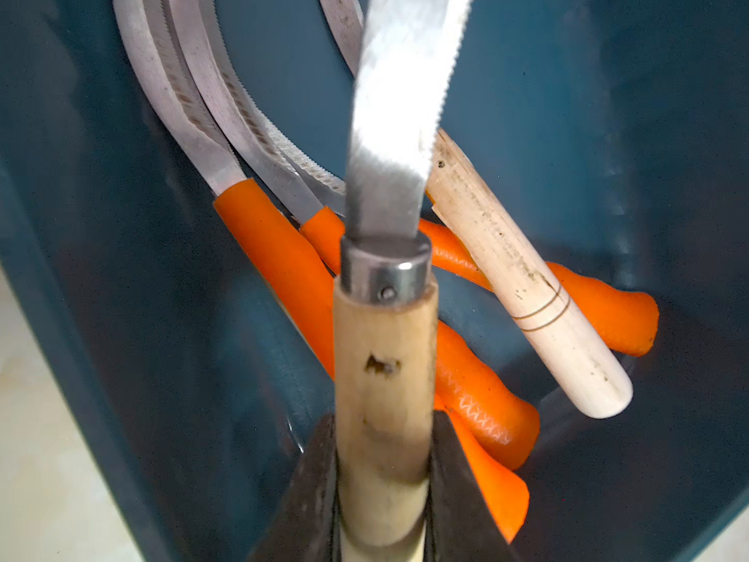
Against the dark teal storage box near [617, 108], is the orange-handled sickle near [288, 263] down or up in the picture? down
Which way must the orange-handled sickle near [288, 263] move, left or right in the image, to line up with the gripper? right
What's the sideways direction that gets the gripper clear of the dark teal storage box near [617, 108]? left
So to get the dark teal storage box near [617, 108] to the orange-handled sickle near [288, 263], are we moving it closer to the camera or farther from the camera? closer
